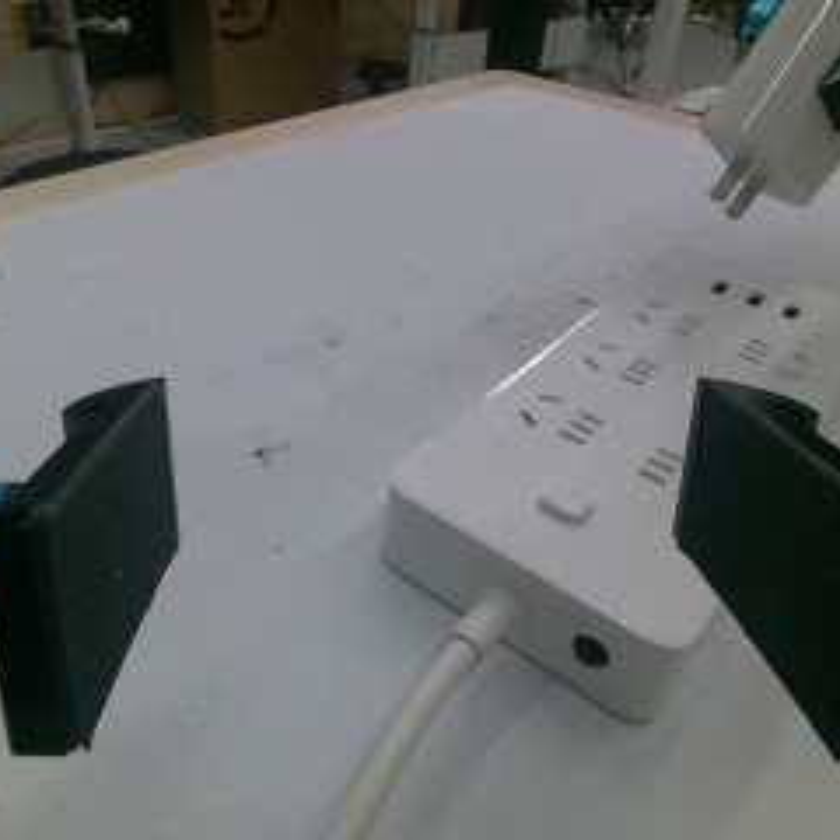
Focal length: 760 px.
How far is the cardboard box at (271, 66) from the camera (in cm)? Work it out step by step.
Actual span: about 56.5 cm
Edges: (176, 66), (337, 66)
Span in pixels = 337 - 176 = 161 px
Distance = focal length * actual span / span in pixels = 760 * 56.5 / 161 = 266.7 cm
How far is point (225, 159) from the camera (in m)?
0.496
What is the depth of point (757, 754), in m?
0.182
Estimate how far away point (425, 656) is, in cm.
20.0
